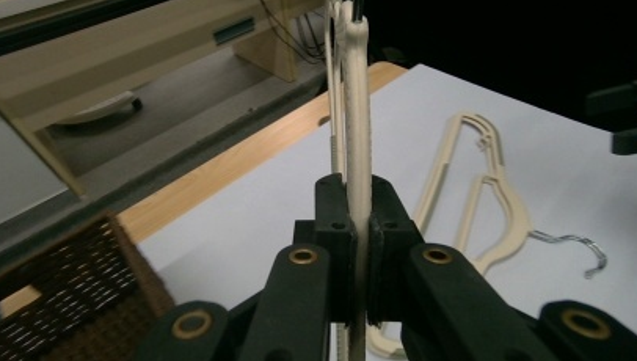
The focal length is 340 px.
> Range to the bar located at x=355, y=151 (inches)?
3.5 in
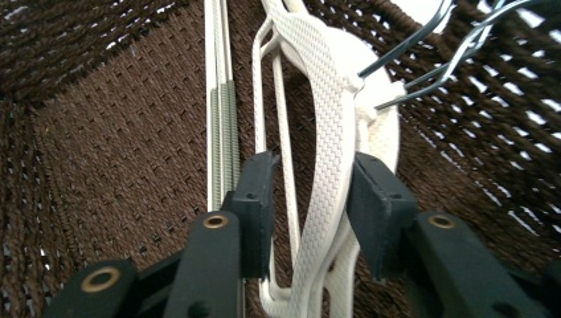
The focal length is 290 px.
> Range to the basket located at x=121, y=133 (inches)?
9.6 in
